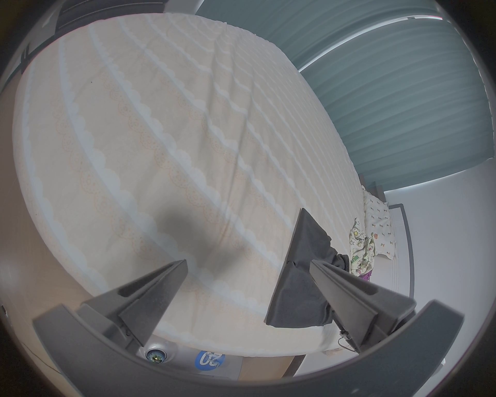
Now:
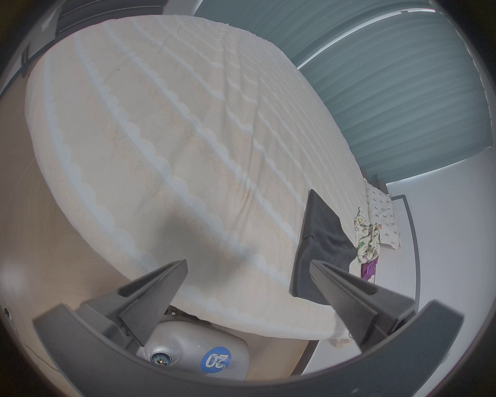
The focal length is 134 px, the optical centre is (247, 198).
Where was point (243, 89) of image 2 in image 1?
[233, 96]
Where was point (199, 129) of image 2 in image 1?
[172, 152]
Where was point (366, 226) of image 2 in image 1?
[362, 239]
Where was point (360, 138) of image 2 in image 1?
[360, 145]
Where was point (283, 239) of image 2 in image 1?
[266, 269]
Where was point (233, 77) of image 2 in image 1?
[222, 82]
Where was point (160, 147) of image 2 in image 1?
[126, 179]
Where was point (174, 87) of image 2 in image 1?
[148, 99]
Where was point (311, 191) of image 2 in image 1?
[302, 210]
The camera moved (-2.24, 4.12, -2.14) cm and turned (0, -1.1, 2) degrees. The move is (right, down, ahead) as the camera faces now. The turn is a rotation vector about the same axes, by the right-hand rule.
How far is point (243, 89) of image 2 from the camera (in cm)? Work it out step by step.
Same point in image 1: (233, 96)
Lens distortion: too large to triangulate
Estimated depth ≈ 24.3 cm
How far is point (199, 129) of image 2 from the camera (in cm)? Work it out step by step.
Same point in image 1: (172, 152)
Lens distortion: too large to triangulate
Estimated depth ≈ 16.2 cm
